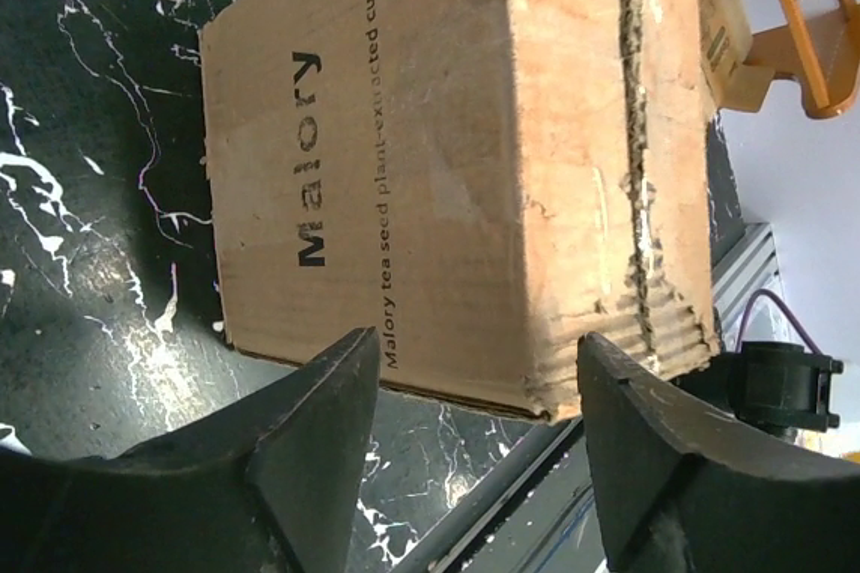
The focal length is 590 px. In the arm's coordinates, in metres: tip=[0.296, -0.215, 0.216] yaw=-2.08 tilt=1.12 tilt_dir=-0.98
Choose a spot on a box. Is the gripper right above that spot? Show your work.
Box: at (445, 169)
Spot straight below the gripper: (199, 318)
Gap right in the picture ≈ 0.003 m
Gap up in the picture ≈ 0.048 m
Picture right, in the arm's axes = (cos(yaw), sin(yaw)) = (cos(-2.08), sin(-2.08)) = (-0.487, -0.873)
Picture up, in the arm's axes = (-sin(yaw), cos(yaw)) = (0.873, -0.487)
Move = gap right × picture right + gap up × picture up = 0.003 × (-0.487, -0.873) + 0.048 × (0.873, -0.487) = (0.040, -0.026) m
Goal = tip + move = (0.296, -0.215) + (0.040, -0.026) = (0.336, -0.241) m
Distance to move = √(0.040² + (-0.026)²) = 0.048 m
Lined up (within 0.02 m)? 0.048 ≥ 0.02, so no
